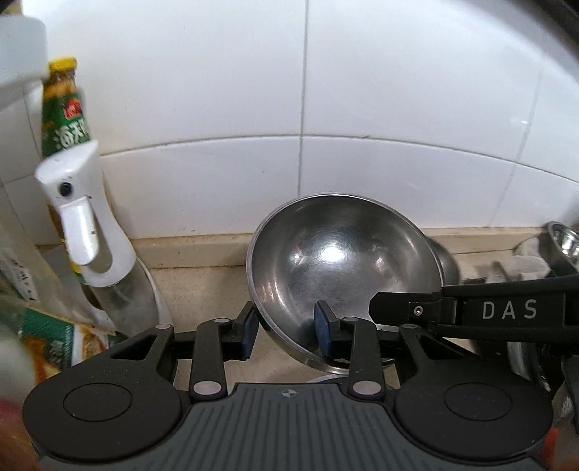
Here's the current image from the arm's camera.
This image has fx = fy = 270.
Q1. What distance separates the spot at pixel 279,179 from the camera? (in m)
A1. 0.294 m.

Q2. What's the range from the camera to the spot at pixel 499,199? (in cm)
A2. 33.1 cm.

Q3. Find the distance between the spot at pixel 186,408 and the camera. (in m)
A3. 0.052 m.

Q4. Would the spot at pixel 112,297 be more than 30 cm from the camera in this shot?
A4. No.

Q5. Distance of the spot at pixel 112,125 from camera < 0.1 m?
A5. No.

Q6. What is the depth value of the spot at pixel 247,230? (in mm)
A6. 339 mm.

